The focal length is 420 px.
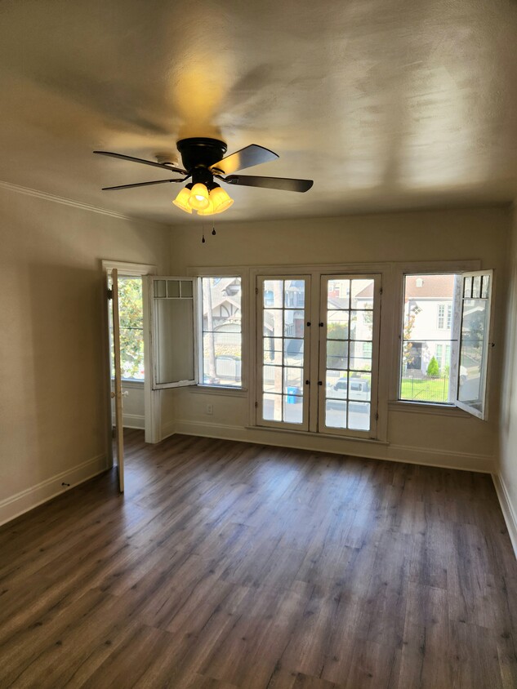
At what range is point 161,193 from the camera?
3596 mm

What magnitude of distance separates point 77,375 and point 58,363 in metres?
0.27

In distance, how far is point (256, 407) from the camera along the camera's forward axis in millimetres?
5262

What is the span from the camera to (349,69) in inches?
64.4

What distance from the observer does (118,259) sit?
4574 millimetres

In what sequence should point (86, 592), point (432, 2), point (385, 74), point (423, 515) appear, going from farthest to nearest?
point (423, 515)
point (86, 592)
point (385, 74)
point (432, 2)

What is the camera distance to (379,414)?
4715mm

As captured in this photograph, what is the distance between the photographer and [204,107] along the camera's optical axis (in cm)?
194

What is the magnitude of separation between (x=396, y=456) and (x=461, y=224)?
8.41ft

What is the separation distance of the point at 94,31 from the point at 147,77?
0.31 meters

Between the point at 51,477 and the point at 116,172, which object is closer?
the point at 116,172

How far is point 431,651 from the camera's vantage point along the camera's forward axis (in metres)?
2.17

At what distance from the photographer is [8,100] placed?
6.28 feet

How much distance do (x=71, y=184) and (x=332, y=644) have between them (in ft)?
11.9

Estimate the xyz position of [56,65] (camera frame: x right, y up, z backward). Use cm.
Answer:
(-78, 107, -162)

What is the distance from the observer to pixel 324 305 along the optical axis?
4836 mm

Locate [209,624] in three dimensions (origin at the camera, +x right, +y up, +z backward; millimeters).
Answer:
(-275, -1567, -2363)

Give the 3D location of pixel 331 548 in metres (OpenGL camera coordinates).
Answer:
(0.53, -1.49, -3.09)

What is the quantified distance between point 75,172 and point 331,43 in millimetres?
2237

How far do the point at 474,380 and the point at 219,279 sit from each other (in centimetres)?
313

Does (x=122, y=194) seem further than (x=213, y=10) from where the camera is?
Yes

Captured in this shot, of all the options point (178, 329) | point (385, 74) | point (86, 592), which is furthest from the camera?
point (178, 329)

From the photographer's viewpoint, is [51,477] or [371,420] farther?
[371,420]
